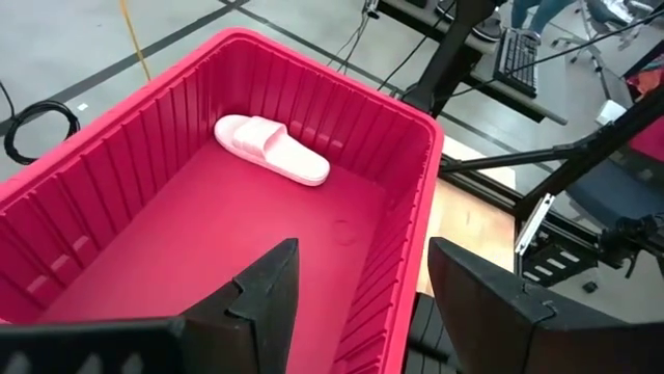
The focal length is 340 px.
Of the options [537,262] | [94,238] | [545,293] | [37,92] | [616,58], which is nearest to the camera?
[545,293]

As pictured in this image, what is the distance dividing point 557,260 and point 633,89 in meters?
4.327

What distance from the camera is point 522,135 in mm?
2805

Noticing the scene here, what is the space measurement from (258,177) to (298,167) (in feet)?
0.256

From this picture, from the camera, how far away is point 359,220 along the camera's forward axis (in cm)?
65.5

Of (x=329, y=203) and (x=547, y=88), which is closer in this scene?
(x=329, y=203)

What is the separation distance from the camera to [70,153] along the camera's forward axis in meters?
0.362

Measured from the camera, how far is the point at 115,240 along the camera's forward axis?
1.630 ft

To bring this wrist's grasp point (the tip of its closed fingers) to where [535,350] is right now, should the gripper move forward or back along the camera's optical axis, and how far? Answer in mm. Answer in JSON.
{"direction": "back", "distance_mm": 52}

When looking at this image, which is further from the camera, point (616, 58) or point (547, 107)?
point (616, 58)

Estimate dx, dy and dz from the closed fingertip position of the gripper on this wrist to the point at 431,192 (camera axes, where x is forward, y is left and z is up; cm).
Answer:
(39.1, -13.4, 1.5)

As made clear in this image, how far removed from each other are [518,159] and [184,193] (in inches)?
27.45

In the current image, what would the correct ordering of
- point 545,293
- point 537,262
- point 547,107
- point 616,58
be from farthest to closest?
1. point 616,58
2. point 547,107
3. point 537,262
4. point 545,293

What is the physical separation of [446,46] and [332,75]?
251mm

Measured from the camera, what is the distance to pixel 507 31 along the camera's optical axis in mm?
1365

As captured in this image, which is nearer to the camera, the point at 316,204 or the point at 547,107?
the point at 316,204

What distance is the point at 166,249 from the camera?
0.514 meters

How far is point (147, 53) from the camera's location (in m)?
2.045

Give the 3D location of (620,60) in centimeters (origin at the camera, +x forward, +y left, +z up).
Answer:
(395.6, -341.1, 154.2)

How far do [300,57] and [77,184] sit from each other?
1.336ft

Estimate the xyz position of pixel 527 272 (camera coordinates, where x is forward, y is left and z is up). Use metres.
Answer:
(0.933, -0.540, -0.230)

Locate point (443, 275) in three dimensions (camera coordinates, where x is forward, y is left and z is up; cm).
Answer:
(9.4, -3.0, -2.4)

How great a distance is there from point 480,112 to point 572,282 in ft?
4.935

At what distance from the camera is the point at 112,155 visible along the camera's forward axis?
418 millimetres

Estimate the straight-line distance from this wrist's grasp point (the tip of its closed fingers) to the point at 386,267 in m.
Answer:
0.375

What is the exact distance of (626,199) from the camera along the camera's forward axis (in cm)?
160.4

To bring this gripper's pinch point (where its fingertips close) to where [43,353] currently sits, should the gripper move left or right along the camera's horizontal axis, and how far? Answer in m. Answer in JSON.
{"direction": "left", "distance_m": 0.041}
